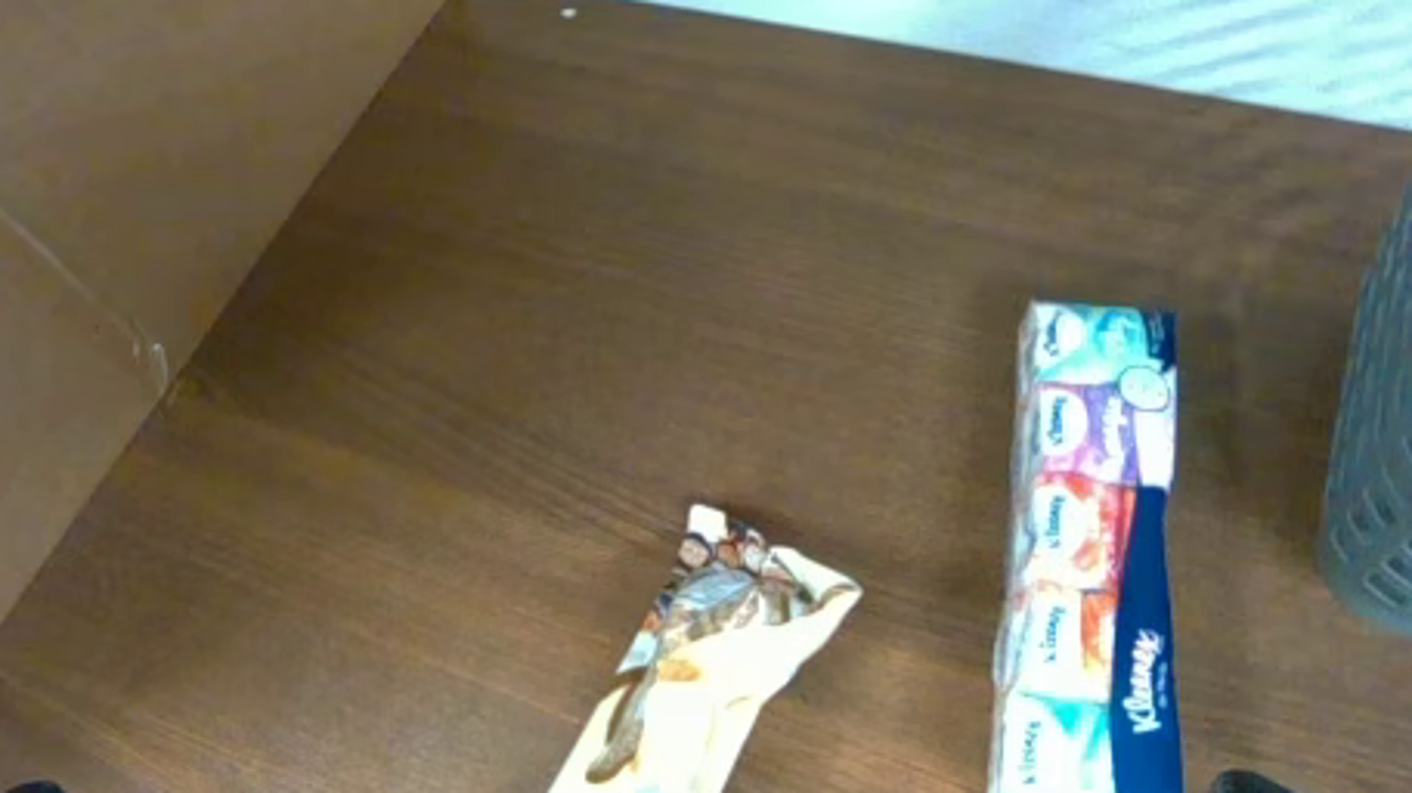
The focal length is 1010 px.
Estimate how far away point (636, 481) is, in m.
0.584
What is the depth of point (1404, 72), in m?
0.588
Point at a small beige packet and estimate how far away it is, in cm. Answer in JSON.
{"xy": [750, 608], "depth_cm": 48.0}
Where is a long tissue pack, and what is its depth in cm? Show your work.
Position in the image: (1088, 707)
Opposite edges: (1011, 570), (1166, 578)
Apparent size = √((1166 - 1011)² + (578 - 570)²) = 155 px
Actual size ≈ 6.7 cm
Depth = focal length · actual size / apparent size = 1010 · 6.7 / 155 = 43.7 cm
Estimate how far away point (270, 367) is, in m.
0.664
